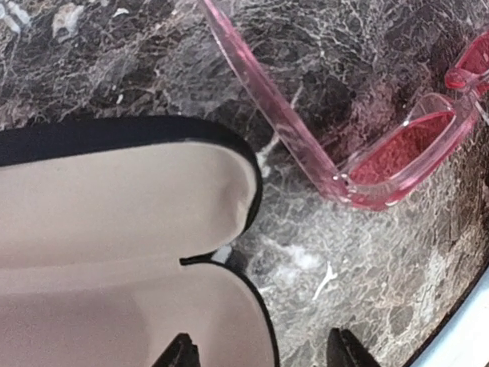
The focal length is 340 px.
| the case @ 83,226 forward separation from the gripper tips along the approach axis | 2.9 centimeters |
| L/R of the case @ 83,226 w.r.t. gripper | left |
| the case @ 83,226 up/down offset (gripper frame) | 2.2 centimeters up |
